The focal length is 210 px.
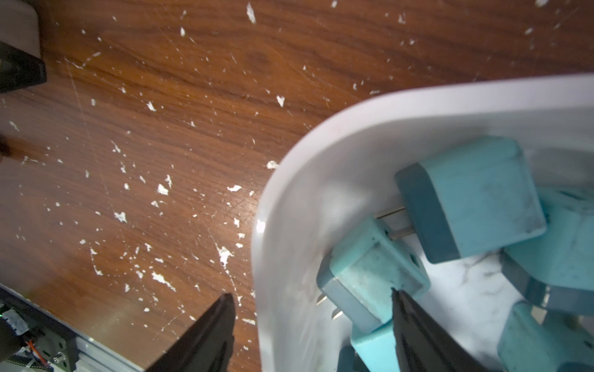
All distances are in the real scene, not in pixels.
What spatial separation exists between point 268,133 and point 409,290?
11.0 cm

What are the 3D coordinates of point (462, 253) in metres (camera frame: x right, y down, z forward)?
(0.071, 0.027, 0.091)

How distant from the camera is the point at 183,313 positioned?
0.20 metres

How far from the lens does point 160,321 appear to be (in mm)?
213

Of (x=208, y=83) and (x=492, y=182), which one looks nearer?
(x=492, y=182)

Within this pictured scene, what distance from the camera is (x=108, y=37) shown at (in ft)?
0.46

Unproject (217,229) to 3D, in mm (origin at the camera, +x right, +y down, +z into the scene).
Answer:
(-64, 30, 160)

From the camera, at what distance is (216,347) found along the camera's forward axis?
0.09 m

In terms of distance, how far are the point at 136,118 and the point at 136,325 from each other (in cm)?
21.0

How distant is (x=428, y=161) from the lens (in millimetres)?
93

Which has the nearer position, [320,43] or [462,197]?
[462,197]

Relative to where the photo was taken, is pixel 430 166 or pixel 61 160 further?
pixel 61 160

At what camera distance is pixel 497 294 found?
0.393 feet

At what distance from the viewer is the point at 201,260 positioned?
0.571ft

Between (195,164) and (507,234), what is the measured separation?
17.5cm

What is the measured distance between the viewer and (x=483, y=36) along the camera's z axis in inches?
3.63

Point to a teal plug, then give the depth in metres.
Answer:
(370,273), 0.104 metres
